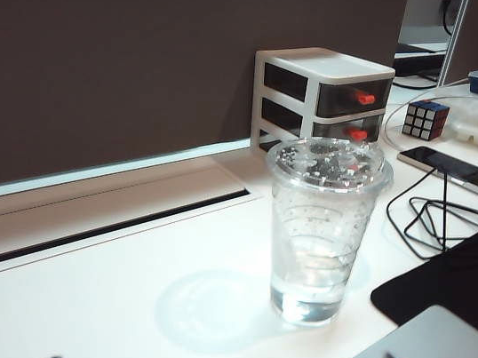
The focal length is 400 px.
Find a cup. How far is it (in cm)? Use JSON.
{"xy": [329, 180], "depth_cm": 27.6}
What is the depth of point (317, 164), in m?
0.294
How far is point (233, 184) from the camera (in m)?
0.567
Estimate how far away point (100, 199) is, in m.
0.507
